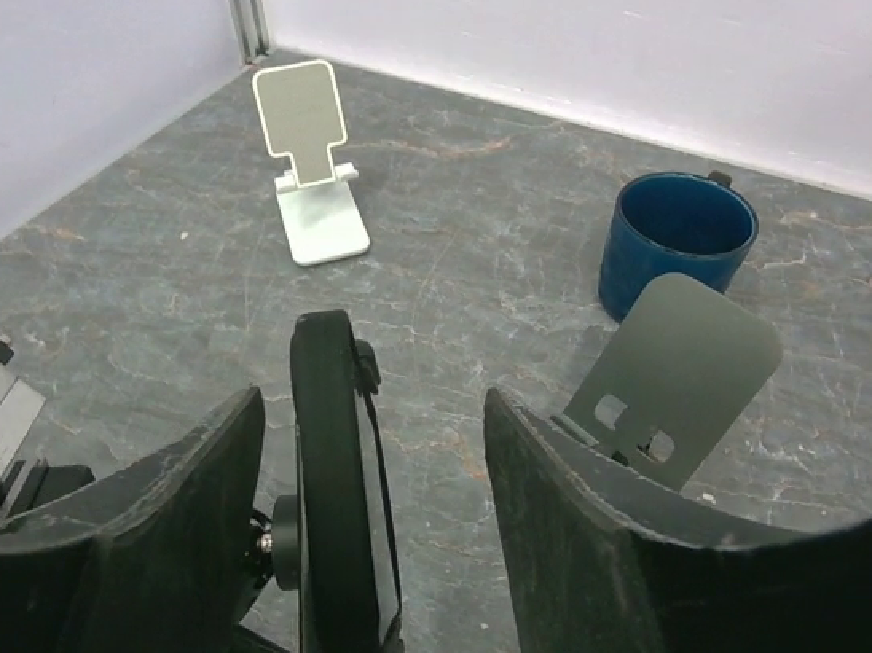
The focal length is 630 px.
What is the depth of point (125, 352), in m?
0.467
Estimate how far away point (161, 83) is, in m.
0.745
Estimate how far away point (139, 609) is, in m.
0.073
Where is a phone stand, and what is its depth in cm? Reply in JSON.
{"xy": [297, 96], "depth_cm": 49.5}
